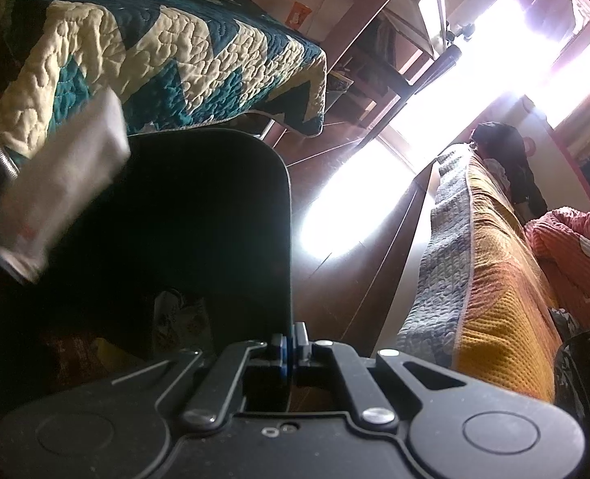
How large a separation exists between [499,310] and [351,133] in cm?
138.7

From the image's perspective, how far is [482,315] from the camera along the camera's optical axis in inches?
9.89

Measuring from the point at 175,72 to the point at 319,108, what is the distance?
470 mm

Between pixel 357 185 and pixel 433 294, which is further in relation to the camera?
pixel 357 185

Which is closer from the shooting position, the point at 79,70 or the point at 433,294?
the point at 79,70

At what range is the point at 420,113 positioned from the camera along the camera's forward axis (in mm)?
1590

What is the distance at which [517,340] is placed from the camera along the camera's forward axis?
206 mm

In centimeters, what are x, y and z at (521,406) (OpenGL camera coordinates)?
(5.4, -3.8, -4.8)

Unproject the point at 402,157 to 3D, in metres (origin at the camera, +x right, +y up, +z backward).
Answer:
(0.656, 0.511, -1.729)

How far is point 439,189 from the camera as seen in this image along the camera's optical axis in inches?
32.89

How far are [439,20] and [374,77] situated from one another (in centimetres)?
75.2

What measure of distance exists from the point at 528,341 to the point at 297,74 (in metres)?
0.62

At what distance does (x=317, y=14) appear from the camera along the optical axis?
1090mm

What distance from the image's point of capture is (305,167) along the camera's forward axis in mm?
992

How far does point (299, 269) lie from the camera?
2.225 ft

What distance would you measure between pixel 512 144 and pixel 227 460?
1.58 metres

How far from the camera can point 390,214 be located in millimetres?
1152

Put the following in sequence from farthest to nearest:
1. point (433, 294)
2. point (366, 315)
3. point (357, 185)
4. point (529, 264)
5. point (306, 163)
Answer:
point (357, 185) > point (306, 163) > point (366, 315) > point (529, 264) > point (433, 294)

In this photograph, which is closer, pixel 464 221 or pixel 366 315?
pixel 464 221

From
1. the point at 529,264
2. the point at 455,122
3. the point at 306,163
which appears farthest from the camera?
the point at 455,122

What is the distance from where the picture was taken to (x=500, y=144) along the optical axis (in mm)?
1102

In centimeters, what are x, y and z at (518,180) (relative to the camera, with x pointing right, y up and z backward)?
(103.1, 29.1, -110.8)

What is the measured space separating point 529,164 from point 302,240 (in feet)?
4.76
